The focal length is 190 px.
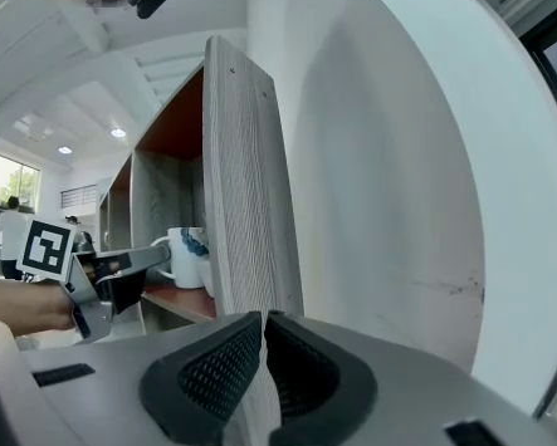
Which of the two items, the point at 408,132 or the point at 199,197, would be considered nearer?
the point at 408,132

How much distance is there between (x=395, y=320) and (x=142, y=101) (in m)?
2.564

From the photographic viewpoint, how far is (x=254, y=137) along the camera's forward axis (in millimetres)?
204

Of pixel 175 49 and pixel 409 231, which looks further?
pixel 175 49

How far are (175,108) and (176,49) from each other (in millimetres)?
1956

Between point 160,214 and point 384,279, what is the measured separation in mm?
383

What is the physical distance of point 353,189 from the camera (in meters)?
0.182

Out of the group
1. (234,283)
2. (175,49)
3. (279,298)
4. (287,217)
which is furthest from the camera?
(175,49)

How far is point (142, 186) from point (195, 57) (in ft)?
6.514

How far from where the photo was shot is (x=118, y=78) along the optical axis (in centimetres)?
116.2

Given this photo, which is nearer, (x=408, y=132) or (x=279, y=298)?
(x=408, y=132)

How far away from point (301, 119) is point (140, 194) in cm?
32.1

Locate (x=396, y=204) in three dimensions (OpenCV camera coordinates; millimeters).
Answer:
(91, -14, 134)

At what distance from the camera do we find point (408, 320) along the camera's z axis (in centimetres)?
12.4

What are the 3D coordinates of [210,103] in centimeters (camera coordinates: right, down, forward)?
(-6.4, -11.5, 15.7)

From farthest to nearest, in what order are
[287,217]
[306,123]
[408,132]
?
[306,123] → [287,217] → [408,132]

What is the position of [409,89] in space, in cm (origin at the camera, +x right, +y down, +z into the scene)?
(9.5, -9.4, 10.4)

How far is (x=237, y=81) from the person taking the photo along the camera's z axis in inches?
7.51

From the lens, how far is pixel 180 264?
0.265 metres

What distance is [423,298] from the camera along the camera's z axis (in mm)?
113

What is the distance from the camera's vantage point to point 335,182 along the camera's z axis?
0.215 m

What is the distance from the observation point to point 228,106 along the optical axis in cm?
17.5

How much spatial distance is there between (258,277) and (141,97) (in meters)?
2.406
